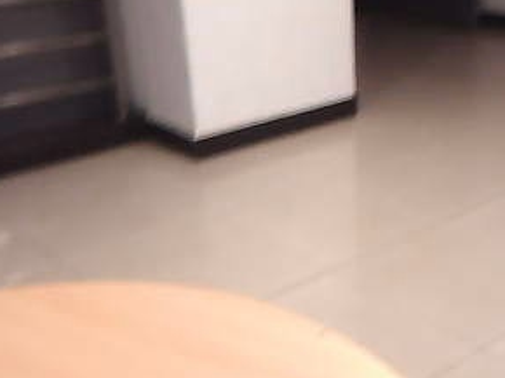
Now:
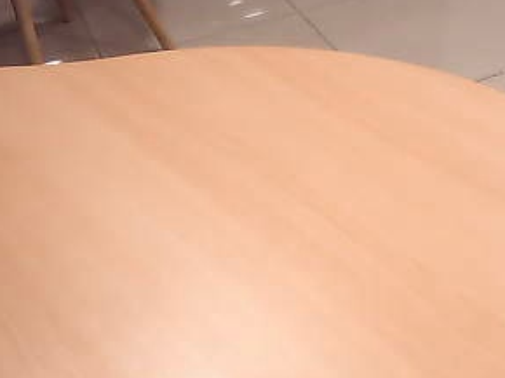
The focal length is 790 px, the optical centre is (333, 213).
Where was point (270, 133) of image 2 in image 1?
[47, 350]
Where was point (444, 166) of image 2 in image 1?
[195, 354]
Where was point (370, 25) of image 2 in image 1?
[134, 275]
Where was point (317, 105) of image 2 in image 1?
[87, 323]
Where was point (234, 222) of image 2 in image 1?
out of view
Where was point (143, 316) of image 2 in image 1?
out of view
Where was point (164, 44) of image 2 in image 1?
out of view
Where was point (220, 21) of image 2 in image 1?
out of view
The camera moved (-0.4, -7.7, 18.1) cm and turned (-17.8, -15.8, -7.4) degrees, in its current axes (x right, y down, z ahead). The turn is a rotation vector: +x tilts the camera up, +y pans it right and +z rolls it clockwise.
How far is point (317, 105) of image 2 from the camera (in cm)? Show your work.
In image 1: (87, 323)
Lens distortion: small
Corrected for the turn = (87, 323) rotated by (17.8, 15.8, 7.4) degrees = (316, 57)
Disparity in y = 57 - 105 = -48 px
Pixels from centre = 57 - 213 = -156 px
Depth = (focal length * move down - pixels from centre * move ahead) / disparity = (790 * (-7.7) - (-156) * 18.1) / (-48) = (-6083 - (-2823.6)) / (-48) = -3259.4 / (-48) = 67.9 cm
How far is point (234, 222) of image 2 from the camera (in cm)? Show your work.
In image 1: out of view, so can't triangulate
Estimated depth ~ 57.6 cm
